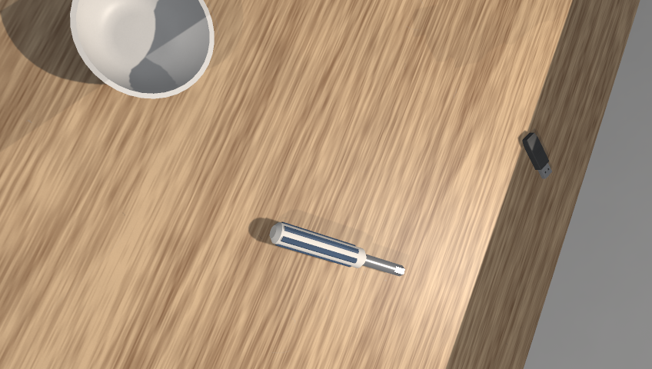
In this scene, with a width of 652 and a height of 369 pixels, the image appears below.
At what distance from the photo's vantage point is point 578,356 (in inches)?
21.17

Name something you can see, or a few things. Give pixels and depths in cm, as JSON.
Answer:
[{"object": "USB stick", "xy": [537, 154], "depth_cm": 49.6}, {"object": "screwdriver", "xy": [328, 248], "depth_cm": 37.7}, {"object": "bowl", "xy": [144, 43], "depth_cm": 32.2}]

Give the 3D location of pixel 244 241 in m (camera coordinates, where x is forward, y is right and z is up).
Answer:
(0.362, -0.058, -0.040)

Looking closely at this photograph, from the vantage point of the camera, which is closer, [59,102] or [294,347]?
[59,102]

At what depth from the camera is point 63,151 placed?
30.6 cm

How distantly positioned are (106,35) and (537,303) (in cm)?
45.0

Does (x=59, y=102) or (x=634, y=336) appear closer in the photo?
(x=59, y=102)

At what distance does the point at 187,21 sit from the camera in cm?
32.6

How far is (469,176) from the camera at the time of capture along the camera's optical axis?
18.26 inches

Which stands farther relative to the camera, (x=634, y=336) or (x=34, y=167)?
(x=634, y=336)

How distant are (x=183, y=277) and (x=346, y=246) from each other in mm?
119

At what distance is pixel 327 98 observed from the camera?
391 mm

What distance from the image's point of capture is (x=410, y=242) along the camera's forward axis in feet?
1.422

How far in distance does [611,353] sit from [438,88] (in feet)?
1.052

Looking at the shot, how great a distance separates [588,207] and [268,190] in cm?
41.9

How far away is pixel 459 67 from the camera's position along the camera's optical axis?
45.4cm

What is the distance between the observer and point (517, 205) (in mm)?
495

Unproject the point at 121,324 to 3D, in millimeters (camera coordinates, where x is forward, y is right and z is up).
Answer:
(325, -129, -88)
